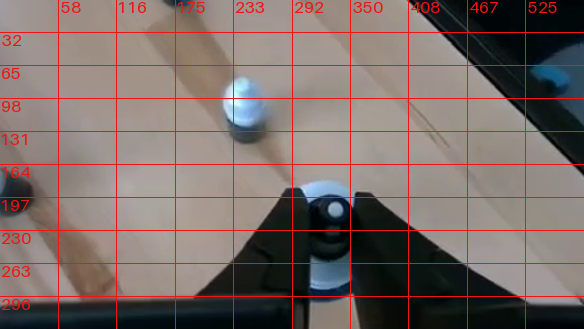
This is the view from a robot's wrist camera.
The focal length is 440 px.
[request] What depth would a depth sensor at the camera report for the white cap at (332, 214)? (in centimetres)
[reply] 9.9
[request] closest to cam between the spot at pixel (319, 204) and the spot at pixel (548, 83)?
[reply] spot at pixel (319, 204)
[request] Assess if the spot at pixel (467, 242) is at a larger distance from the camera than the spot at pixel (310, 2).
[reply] no
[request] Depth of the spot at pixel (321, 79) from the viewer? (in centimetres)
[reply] 23.1
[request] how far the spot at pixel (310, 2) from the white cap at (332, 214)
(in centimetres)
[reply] 17.8
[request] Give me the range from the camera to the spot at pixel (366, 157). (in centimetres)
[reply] 22.0
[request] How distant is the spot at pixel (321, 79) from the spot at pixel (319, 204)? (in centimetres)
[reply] 14.1
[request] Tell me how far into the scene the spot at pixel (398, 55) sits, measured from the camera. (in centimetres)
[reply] 23.7
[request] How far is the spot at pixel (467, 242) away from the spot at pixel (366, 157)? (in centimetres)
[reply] 6.3
